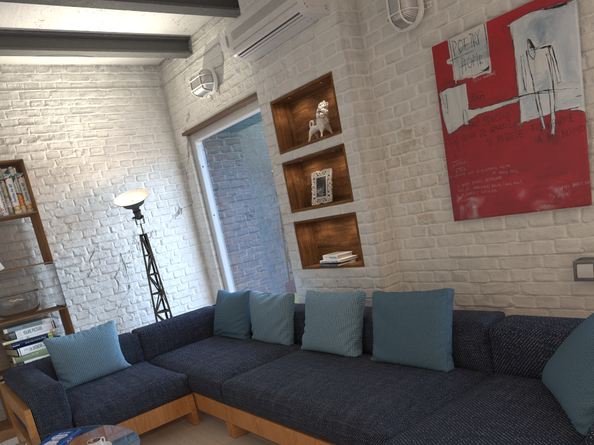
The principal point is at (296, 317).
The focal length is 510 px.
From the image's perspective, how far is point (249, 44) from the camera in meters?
3.42

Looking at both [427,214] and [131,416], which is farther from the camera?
[131,416]

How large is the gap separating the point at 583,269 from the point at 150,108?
4.38 m

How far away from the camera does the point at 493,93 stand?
2557mm

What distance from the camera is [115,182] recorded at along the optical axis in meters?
4.96

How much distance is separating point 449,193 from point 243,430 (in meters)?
1.96

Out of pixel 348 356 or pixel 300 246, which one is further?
pixel 300 246

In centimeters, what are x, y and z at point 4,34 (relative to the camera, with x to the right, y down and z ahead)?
(-216, -209, 373)

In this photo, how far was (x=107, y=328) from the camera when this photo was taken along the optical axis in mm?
3893

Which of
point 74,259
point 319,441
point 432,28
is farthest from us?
point 74,259

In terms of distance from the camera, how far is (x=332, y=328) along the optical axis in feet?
10.3

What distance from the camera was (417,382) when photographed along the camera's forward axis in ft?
8.12

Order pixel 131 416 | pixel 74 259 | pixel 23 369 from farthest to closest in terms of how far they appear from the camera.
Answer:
1. pixel 74 259
2. pixel 23 369
3. pixel 131 416

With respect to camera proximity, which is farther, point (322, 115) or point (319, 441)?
point (322, 115)

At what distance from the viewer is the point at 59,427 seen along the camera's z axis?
10.1 ft

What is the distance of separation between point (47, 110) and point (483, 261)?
4028 mm

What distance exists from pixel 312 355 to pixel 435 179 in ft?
4.33

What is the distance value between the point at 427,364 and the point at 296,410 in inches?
28.2

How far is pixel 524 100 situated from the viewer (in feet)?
8.05

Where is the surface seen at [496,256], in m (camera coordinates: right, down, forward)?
(1.12, -0.34, 2.84)

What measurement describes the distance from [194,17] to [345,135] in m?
2.00

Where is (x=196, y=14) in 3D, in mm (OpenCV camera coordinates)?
(-752, -2261, 3776)

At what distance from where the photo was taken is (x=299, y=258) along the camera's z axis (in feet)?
13.0
